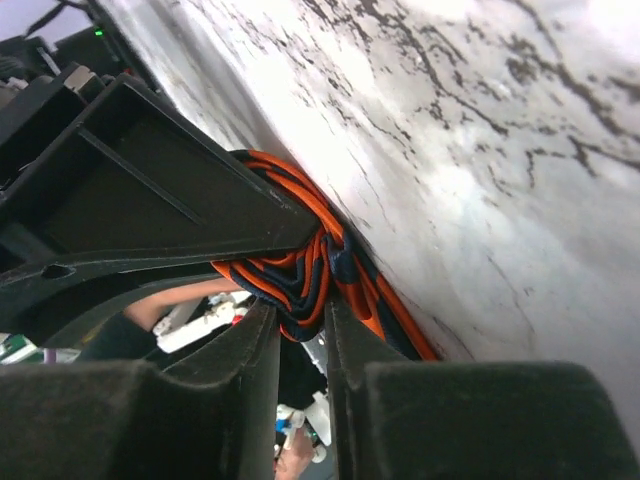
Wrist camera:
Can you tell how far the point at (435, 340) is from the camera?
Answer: Around 0.118 m.
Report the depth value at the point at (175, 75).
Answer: I'd estimate 0.258 m.
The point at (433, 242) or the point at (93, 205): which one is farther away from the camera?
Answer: The point at (93, 205) is the farther one.
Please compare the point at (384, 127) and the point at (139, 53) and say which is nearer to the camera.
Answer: Closer: the point at (384, 127)
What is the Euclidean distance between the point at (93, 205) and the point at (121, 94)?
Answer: Straight line: 0.038 m.
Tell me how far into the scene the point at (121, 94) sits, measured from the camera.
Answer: About 0.127 m from the camera.
